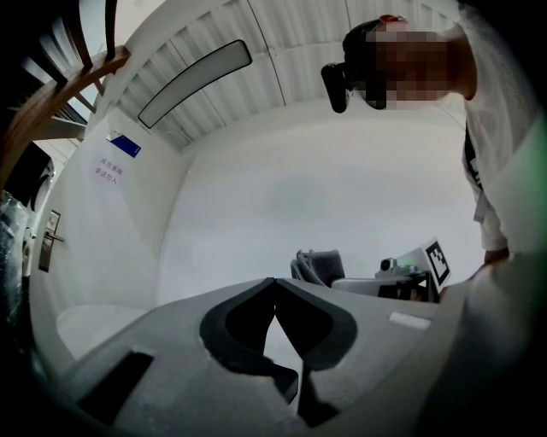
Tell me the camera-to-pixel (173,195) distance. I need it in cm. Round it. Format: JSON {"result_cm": 100}
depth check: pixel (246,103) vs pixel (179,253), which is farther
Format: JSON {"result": "pixel (246,103)"}
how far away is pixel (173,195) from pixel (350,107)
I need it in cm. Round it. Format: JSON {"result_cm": 181}
